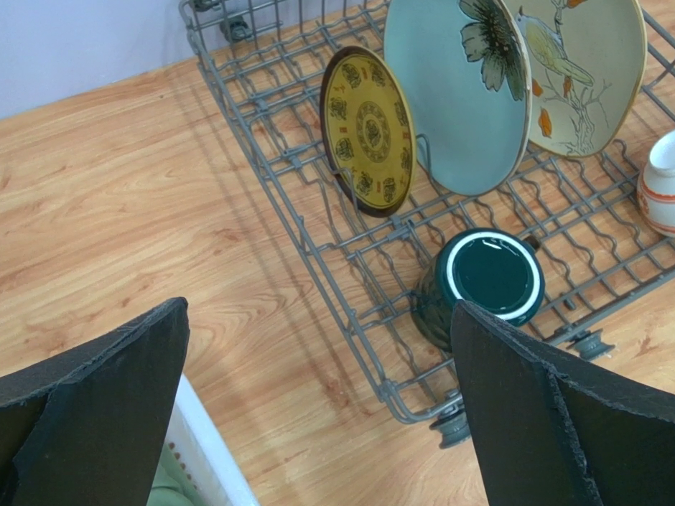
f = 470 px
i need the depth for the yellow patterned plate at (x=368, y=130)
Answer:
43.4 centimeters
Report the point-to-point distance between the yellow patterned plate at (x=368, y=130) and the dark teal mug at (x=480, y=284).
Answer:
17.9 centimeters
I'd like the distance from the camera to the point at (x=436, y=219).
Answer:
47.3 centimeters
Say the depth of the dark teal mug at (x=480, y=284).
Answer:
35.0 centimeters
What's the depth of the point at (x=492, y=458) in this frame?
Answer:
11.4 centimeters
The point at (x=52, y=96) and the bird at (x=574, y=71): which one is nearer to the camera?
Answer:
the bird at (x=574, y=71)
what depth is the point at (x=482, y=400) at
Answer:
12.1 centimeters
